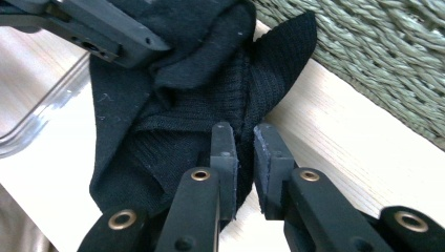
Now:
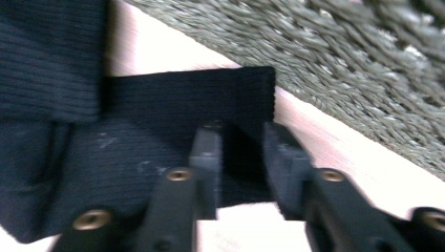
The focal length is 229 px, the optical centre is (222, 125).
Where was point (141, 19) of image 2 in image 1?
[349, 94]
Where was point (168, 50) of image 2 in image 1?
[373, 128]
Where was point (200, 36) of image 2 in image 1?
[421, 124]
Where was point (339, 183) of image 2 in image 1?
on the gripper
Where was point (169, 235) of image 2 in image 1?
on the gripper
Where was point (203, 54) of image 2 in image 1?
[407, 137]
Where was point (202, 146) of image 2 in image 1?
on the gripper
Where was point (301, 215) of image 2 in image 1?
on the gripper
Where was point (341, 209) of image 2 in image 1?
on the gripper
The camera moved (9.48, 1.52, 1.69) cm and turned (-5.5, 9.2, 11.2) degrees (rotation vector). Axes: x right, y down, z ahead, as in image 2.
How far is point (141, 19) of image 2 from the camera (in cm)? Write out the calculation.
Same point in image 1: (349, 94)
Lens distortion: small
With the camera's turn undone = (349, 94) rotated by (5.5, -9.2, -11.2) degrees = (297, 55)
Shift in x = 297 - 141 = 156 px
Pixels from centre = 297 - 222 = 75 px
Depth = (focal length * move right - pixels from centre * move ahead) / shift = (229 * 9.48 - 75 * 1.69) / 156 = (2170.92 - 126.75) / 156 = 2044.17 / 156 = 13.1 cm
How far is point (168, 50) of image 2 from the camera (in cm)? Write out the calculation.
Same point in image 1: (373, 128)
Lens distortion: small
With the camera's turn undone = (373, 128) rotated by (5.5, -9.2, -11.2) degrees = (322, 83)
Shift in x = 322 - 168 = 154 px
Pixels from centre = 322 - 222 = 100 px
Depth = (focal length * move right - pixels from centre * move ahead) / shift = (229 * 9.48 - 100 * 1.69) / 154 = (2170.92 - 169) / 154 = 2001.92 / 154 = 13.0 cm
